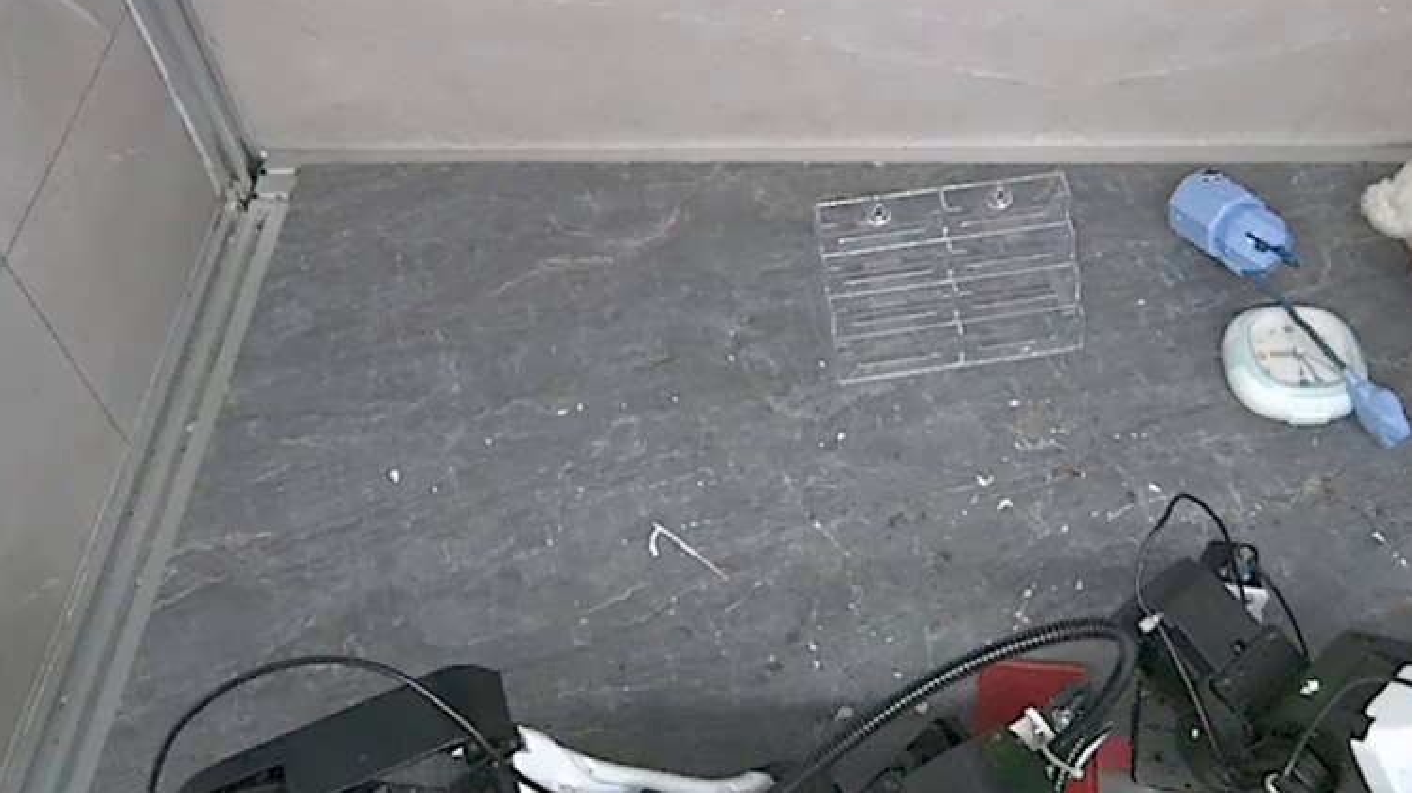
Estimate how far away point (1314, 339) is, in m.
1.050
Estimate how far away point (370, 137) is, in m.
1.247
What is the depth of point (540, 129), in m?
1.252
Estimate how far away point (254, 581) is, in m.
0.972
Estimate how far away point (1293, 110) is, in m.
1.243
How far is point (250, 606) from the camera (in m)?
0.965
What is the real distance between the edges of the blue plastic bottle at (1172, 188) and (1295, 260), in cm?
11.6
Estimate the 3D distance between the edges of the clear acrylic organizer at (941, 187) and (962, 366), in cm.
14.2
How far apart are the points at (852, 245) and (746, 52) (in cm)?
21.4
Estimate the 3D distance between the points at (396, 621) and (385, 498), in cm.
10.1
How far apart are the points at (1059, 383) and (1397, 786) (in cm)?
50.3
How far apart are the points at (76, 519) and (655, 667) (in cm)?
46.6
